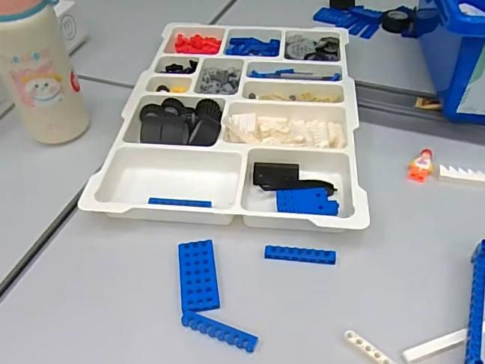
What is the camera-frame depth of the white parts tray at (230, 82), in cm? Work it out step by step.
Opposite edges: (78, 198), (367, 198)
True size across the view ≈ 34.3 cm
Size in the image = 367 - 78 = 289 px
Focal length ≈ 450 px
Distance from the camera = focal length · true size / size in the image = 450 · 34.3 / 289 = 53.4 cm
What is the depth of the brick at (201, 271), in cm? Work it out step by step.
Opposite edges: (194, 241), (201, 311)
True size across the view ≈ 6.1 cm
Size in the image = √((201 - 194)² + (311 - 241)²) = 70 px
Distance from the camera = focal length · true size / size in the image = 450 · 6.1 / 70 = 39.2 cm
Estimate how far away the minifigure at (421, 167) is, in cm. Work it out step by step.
Opposite edges: (431, 150), (408, 178)
True size across the view ≈ 3.9 cm
Size in the image = √((431 - 408)² + (178 - 150)²) = 36 px
Distance from the camera = focal length · true size / size in the image = 450 · 3.9 / 36 = 48.8 cm
